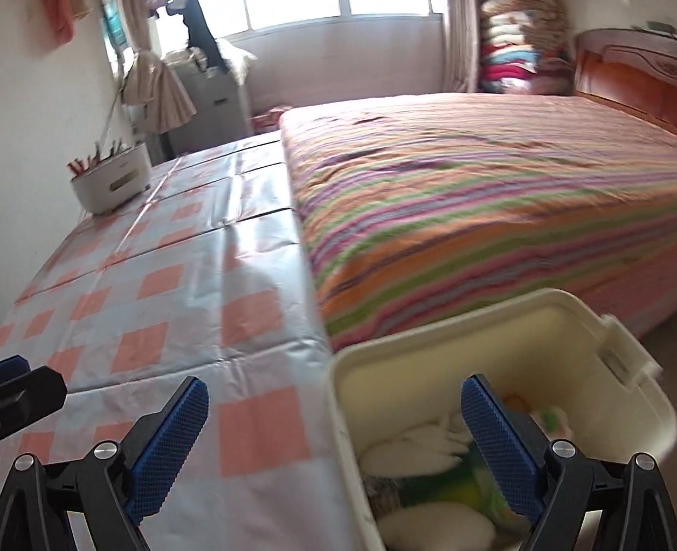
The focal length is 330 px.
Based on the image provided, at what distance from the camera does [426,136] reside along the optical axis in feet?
2.129

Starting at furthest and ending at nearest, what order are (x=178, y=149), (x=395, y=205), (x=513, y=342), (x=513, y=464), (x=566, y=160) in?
(x=178, y=149)
(x=566, y=160)
(x=395, y=205)
(x=513, y=342)
(x=513, y=464)

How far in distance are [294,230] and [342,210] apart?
6.5cm

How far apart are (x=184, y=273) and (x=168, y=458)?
0.310 metres

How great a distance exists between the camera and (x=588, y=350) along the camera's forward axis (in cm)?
19.4

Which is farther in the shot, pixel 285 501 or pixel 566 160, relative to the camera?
pixel 566 160

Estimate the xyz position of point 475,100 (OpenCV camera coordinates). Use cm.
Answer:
(57.9, -74.6, 118.0)

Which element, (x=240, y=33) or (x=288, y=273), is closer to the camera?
(x=288, y=273)

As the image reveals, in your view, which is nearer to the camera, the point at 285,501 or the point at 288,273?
the point at 285,501

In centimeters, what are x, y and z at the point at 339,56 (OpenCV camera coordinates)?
(1.7, -177.2, 227.2)

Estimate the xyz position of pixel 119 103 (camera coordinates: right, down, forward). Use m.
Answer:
(-1.115, -0.901, 1.260)

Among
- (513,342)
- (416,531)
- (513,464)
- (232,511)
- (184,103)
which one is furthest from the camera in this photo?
(184,103)

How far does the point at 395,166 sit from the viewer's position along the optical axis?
0.497 metres

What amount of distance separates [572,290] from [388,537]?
38.7 centimetres

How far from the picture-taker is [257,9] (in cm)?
194.6

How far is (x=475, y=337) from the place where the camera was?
8.93 inches

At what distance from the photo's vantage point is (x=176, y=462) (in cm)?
7.7

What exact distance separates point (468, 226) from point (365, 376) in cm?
20.2

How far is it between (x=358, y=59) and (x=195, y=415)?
2871 mm

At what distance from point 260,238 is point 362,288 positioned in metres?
0.145

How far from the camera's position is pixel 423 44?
2.275 meters

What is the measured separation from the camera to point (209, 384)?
215 mm

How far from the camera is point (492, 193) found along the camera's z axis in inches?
15.07
